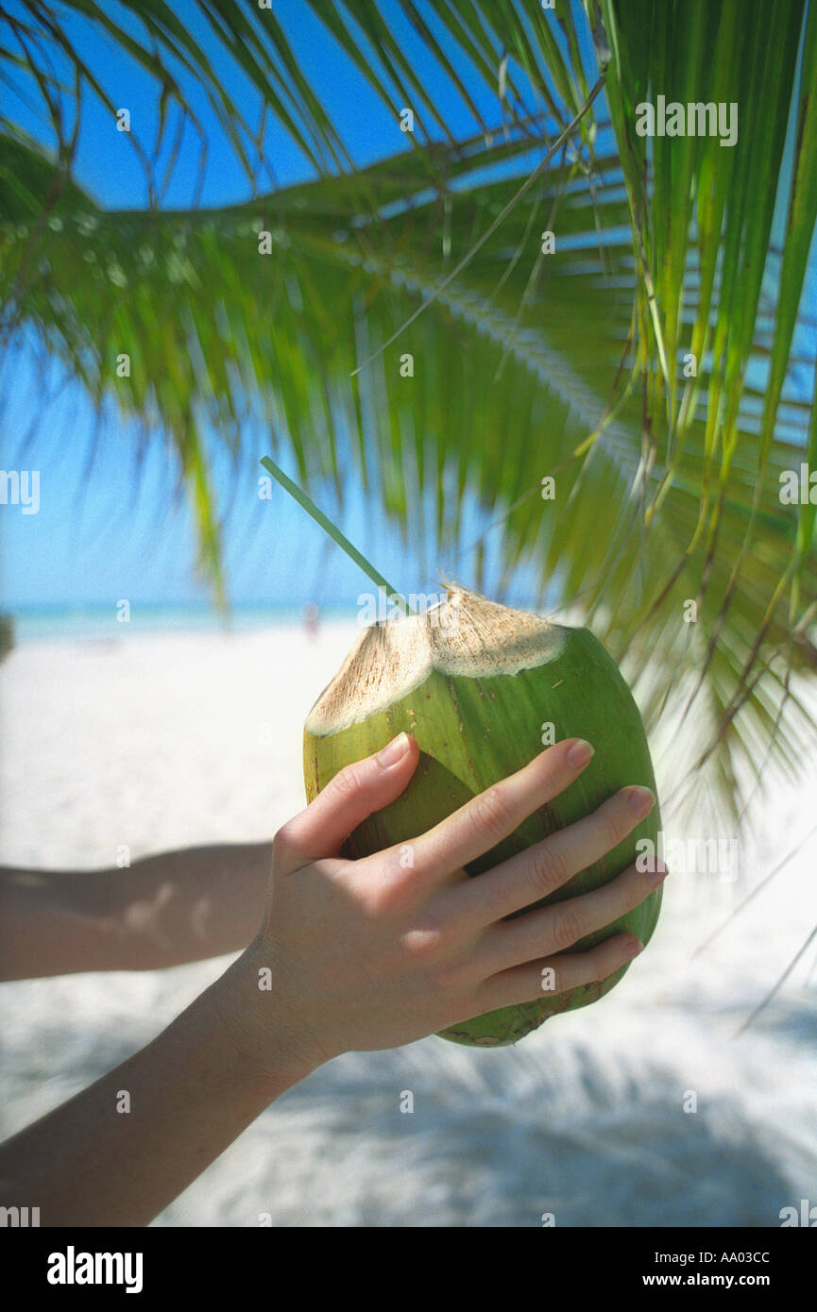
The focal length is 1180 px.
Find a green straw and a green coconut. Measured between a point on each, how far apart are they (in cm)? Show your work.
Green straw: at (335, 534), depth ≈ 45.3 cm
Green coconut: at (481, 742), depth ≈ 46.4 cm
Gap across the image ≈ 9.9 cm
Depth gap = 46.4 − 45.3 = 1.1 cm
Straight-line distance = √(gap across the image² + depth gap²) = √(9.9² + 1.1²) = 10.0 cm
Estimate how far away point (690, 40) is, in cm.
39.9
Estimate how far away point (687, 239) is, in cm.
42.4
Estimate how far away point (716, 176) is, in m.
0.418
